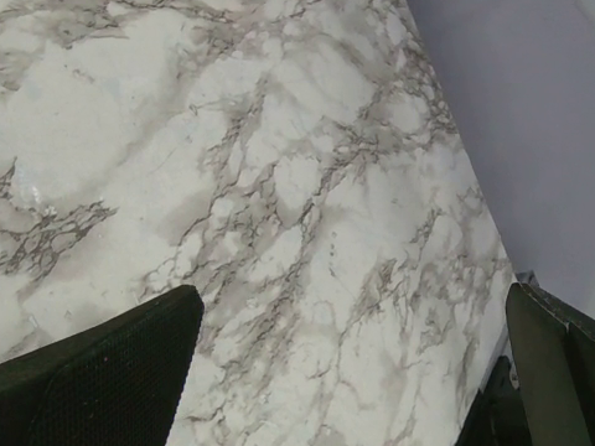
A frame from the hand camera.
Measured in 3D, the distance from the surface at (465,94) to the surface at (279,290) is 20.0 in.
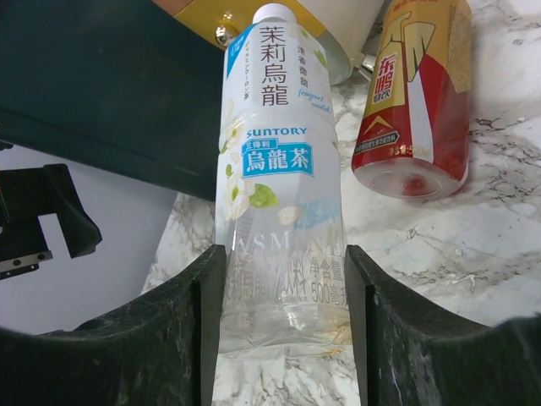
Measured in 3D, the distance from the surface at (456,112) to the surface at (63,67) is 17.6 in.
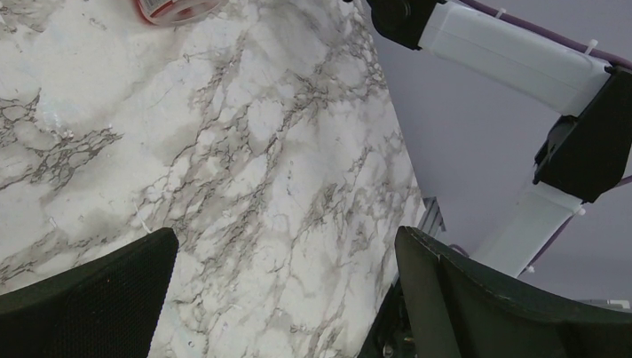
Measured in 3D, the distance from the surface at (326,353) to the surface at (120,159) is 12.7 in.
